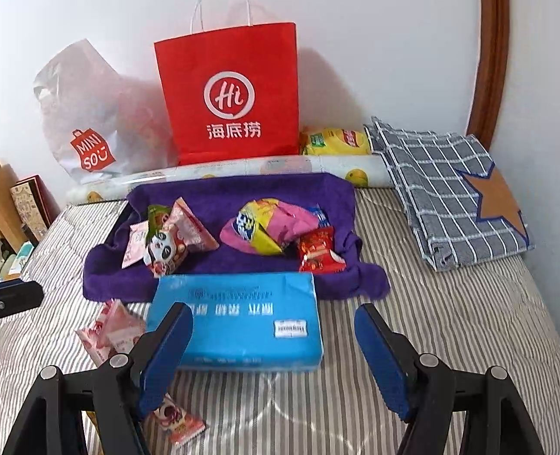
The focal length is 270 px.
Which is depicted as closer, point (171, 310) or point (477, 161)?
point (171, 310)

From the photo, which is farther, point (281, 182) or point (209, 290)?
point (281, 182)

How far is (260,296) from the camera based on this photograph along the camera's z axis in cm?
22.8

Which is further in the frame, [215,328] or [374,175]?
[374,175]

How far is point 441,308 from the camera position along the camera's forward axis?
0.27 m

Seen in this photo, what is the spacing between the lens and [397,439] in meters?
0.17

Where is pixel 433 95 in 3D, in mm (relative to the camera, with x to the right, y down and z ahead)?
(356, -310, 490)

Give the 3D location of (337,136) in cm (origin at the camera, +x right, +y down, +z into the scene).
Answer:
(11.4, -18.1, 50.4)

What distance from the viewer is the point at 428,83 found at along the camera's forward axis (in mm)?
475

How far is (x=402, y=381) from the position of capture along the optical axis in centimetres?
6.4

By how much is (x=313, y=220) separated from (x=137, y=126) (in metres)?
0.37

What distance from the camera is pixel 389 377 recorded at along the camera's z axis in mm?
73

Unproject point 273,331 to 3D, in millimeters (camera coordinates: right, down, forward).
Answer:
(-5, 84, 205)

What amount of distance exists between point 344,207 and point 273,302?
19.8cm

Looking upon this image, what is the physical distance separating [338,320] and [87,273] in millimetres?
316

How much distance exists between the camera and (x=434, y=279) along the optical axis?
0.30 m

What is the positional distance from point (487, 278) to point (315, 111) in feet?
1.50

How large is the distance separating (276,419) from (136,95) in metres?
0.57

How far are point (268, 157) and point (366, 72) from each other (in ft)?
0.95

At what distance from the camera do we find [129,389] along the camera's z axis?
0.195 ft

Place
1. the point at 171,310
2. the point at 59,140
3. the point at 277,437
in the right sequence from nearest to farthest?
the point at 171,310 → the point at 277,437 → the point at 59,140

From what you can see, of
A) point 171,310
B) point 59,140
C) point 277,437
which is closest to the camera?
point 171,310

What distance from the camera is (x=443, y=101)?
0.50 meters
